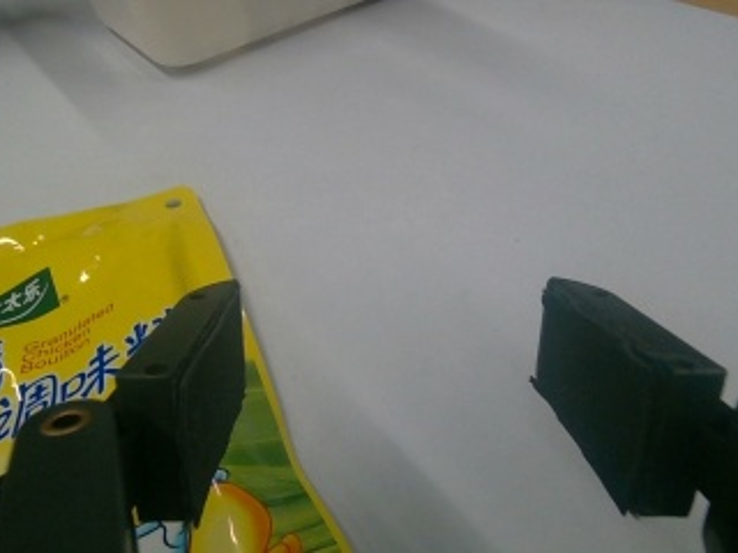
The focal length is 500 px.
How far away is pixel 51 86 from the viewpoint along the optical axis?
298 millimetres

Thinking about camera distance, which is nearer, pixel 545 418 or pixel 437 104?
pixel 545 418

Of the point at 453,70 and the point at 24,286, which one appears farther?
the point at 453,70

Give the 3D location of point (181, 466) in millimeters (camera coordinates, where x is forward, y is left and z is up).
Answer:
(66, 25, -26)

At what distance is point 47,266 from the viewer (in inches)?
6.87

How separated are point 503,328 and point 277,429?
0.269 ft

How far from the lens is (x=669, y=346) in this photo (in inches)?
2.91

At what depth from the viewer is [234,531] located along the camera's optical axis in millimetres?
111

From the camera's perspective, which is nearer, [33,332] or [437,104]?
[33,332]

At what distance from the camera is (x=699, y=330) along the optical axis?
0.553 ft

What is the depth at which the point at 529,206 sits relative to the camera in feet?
0.693

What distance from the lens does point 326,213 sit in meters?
0.213

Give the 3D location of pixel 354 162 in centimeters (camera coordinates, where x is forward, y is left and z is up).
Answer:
(23.6, 0.7, 5.4)

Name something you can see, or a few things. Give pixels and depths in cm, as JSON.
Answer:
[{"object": "yellow pouch", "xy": [35, 335], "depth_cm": 15.8}]

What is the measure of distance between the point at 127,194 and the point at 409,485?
17.8cm

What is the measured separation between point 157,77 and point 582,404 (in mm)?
306

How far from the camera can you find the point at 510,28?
322 mm

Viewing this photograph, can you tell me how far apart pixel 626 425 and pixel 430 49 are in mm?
284
